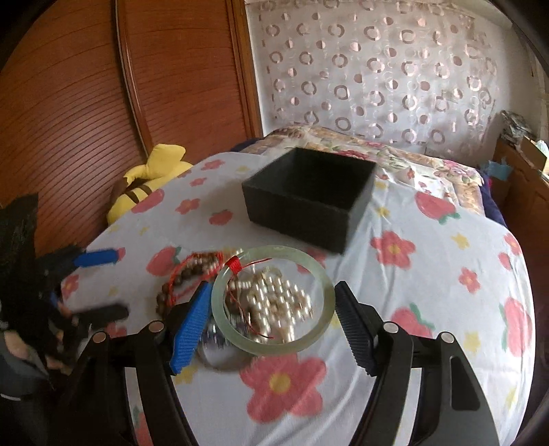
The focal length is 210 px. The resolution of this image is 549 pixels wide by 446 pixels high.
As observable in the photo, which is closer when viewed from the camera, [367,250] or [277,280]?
[277,280]

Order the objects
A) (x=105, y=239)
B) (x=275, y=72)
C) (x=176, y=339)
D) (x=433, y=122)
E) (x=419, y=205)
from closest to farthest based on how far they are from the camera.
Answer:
(x=176, y=339) → (x=419, y=205) → (x=105, y=239) → (x=433, y=122) → (x=275, y=72)

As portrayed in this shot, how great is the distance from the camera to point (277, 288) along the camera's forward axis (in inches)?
7.28

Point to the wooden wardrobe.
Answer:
[103, 103]

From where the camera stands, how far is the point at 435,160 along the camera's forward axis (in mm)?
914

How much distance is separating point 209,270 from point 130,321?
4.48 inches

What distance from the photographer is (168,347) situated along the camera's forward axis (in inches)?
2.60

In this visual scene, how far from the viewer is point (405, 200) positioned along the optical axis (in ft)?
0.89

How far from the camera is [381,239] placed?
0.22 meters

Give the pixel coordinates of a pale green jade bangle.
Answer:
(326, 295)

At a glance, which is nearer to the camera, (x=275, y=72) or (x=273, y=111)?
(x=275, y=72)

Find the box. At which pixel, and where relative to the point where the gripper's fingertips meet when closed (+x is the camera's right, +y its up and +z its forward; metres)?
(309, 202), offset (0.032, 0.063, 0.062)

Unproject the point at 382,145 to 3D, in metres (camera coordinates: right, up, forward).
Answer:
(0.663, 0.525, 1.096)

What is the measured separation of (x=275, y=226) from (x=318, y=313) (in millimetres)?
114

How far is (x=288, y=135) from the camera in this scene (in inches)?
47.95

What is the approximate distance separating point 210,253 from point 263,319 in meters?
0.09

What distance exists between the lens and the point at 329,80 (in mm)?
1533

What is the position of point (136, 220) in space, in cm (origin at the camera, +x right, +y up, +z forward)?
(-24.0, 1.9, 31.5)

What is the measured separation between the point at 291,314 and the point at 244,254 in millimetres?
68

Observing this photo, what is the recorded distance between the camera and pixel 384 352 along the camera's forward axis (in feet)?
0.21
